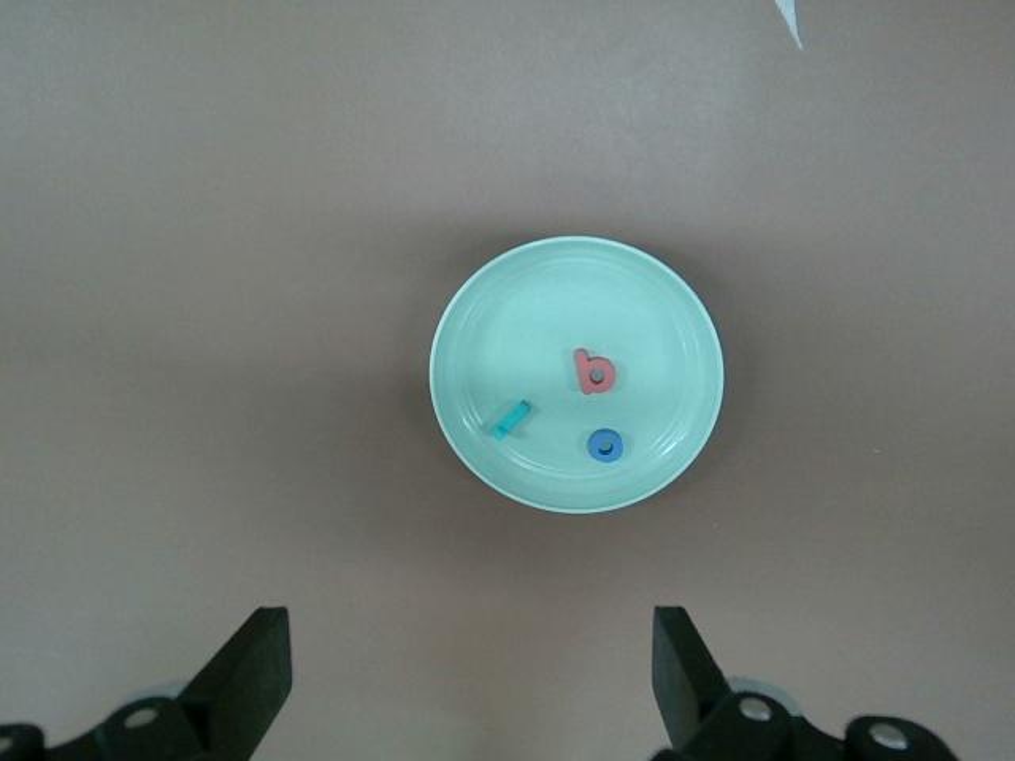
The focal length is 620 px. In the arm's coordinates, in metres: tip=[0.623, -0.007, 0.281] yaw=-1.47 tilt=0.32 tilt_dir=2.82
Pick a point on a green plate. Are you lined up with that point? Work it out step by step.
Green plate: pixel (559, 297)
Where the gripper would land: (551, 325)
Gap right in the image ≈ 0.005 m
Gap up in the image ≈ 0.020 m
Image right, in the arm's axes = (cos(yaw), sin(yaw)) = (cos(-1.47), sin(-1.47)) = (0.101, -0.995)
Image up, in the arm's axes = (-sin(yaw), cos(yaw)) = (0.995, 0.101)
Move = gap right * image right + gap up * image up = 0.005 * (0.101, -0.995) + 0.020 * (0.995, 0.101) = (0.020, -0.003) m
Goal = tip + move = (0.623, -0.007) + (0.020, -0.003) = (0.643, -0.010) m
Length of the move = sqrt(0.020^2 + (-0.003)^2) = 0.02022 m
Lined up (within 0.02 m)? 0.02022 >= 0.02, so no
